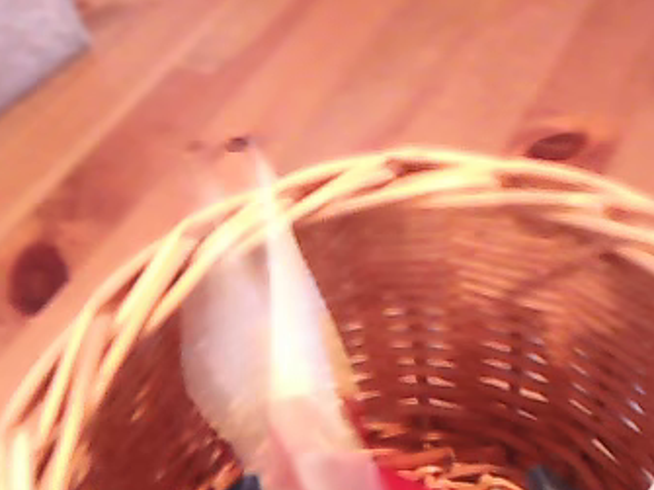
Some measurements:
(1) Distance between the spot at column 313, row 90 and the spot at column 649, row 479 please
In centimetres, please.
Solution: 27.3 cm
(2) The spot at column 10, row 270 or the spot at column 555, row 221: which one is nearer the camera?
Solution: the spot at column 555, row 221
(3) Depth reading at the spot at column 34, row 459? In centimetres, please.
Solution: 17.5 cm
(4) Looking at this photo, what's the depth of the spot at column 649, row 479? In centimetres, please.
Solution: 22.7 cm
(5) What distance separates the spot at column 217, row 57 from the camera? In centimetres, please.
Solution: 47.9 cm
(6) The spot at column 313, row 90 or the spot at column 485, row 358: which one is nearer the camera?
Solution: the spot at column 485, row 358
